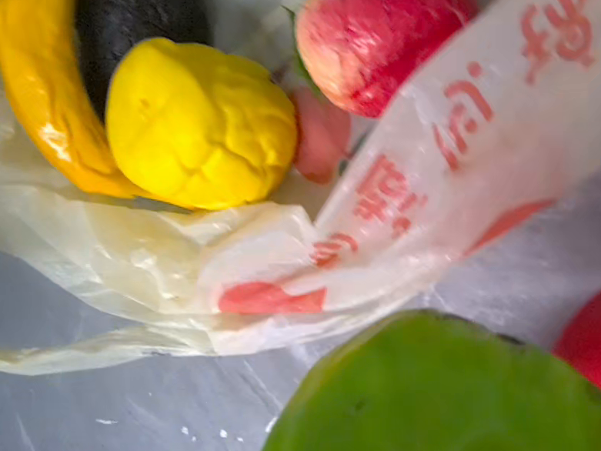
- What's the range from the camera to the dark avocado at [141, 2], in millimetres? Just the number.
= 261
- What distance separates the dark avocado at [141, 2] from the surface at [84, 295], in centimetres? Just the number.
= 12.4
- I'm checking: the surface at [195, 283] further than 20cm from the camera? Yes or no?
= yes
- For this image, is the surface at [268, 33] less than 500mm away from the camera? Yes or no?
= yes
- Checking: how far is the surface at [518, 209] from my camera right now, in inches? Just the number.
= 6.1
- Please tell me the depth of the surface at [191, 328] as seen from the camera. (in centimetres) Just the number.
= 24.8
